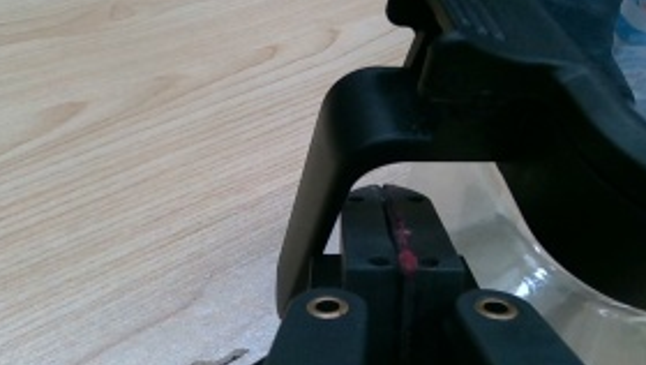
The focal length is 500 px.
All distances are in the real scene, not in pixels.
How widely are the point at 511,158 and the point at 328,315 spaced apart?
0.129ft

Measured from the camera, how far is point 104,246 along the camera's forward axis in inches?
5.57

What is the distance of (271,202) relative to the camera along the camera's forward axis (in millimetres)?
159

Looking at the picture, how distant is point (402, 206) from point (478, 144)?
1.00 inches

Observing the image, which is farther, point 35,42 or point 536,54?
point 35,42

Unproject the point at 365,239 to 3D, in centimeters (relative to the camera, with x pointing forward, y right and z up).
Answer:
(8.7, 0.8, -1.0)

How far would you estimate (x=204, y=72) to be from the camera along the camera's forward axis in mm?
205

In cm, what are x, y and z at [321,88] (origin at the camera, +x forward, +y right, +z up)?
(20.6, 0.0, 3.8)

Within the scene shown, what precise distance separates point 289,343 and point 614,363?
96mm

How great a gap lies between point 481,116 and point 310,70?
0.146m

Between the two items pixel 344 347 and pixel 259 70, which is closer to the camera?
pixel 344 347

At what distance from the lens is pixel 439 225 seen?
9.2 centimetres

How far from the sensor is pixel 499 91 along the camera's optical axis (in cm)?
7.3

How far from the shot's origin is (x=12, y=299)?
0.418 ft

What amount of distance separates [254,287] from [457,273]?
73mm

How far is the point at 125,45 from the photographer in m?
0.213

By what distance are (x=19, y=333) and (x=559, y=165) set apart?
0.125 metres

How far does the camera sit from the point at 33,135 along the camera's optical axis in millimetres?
170

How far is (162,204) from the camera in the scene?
0.154m

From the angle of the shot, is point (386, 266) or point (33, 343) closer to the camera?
point (386, 266)

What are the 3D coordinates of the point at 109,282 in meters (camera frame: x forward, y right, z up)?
(0.133, -0.057, -0.027)

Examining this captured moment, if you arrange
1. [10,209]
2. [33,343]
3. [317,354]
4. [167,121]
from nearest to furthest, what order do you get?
[317,354]
[33,343]
[10,209]
[167,121]

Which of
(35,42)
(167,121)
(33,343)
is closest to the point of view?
(33,343)
